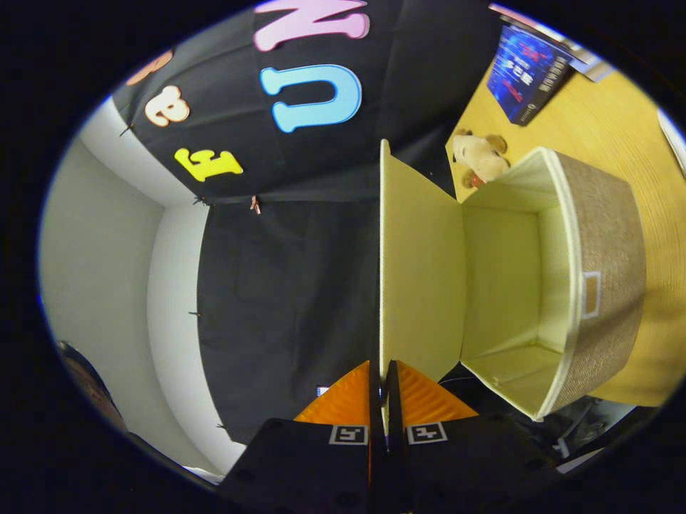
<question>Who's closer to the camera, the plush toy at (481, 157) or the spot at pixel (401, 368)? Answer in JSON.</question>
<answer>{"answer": "spot at pixel (401, 368)"}</answer>
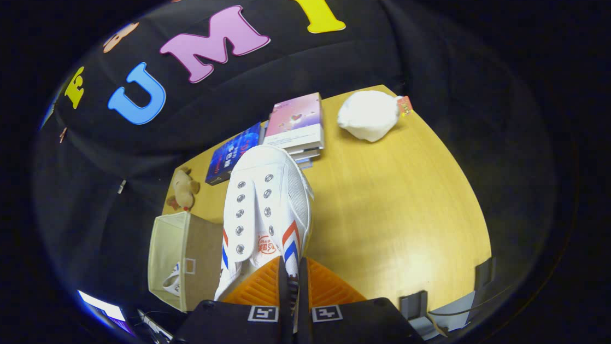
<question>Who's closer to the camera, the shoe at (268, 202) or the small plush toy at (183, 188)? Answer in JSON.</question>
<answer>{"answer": "shoe"}</answer>
